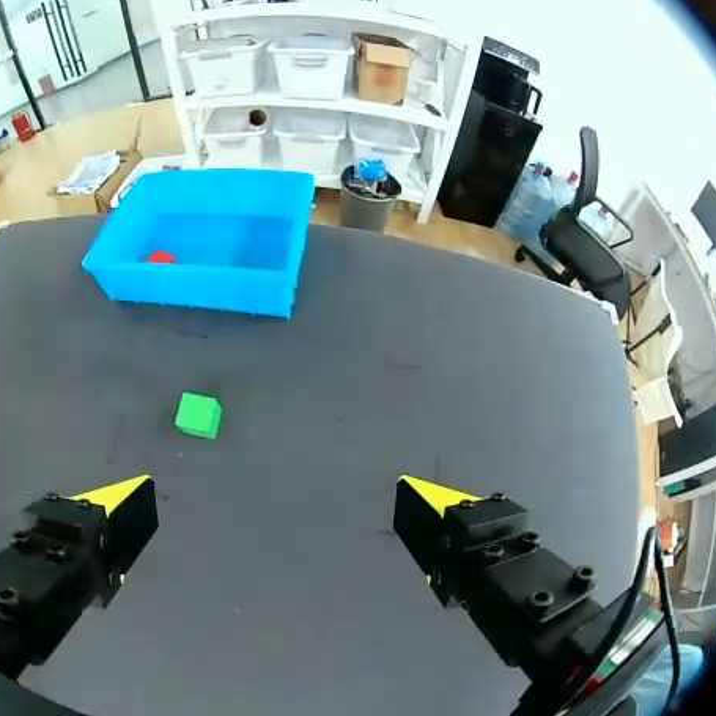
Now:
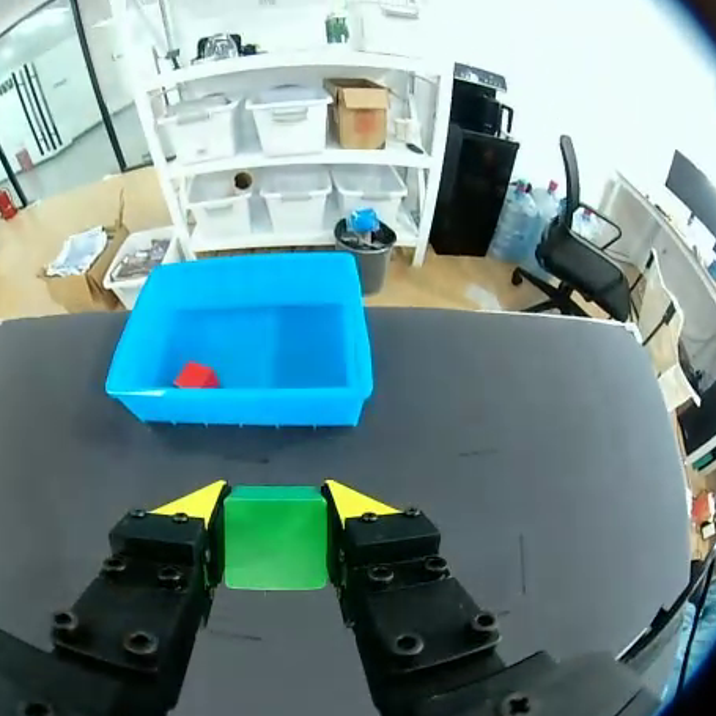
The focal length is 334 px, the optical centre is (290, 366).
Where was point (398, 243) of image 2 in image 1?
[404, 197]
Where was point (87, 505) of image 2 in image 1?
[52, 369]
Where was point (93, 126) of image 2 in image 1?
[120, 56]
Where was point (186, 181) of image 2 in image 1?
[203, 113]
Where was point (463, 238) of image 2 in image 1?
[472, 206]
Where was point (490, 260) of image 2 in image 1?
[496, 232]
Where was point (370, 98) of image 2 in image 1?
[393, 55]
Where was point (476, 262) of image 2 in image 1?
[482, 231]
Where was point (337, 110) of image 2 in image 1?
[359, 63]
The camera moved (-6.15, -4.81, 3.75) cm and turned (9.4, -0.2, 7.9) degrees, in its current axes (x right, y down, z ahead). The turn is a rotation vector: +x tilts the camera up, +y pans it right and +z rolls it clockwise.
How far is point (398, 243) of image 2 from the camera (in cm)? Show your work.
In image 1: (404, 197)
Lens distortion: too large to triangulate
Depth: about 137.1 cm
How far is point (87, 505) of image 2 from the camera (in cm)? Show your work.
In image 1: (52, 369)
Lens distortion: too large to triangulate
Depth: about 26.6 cm
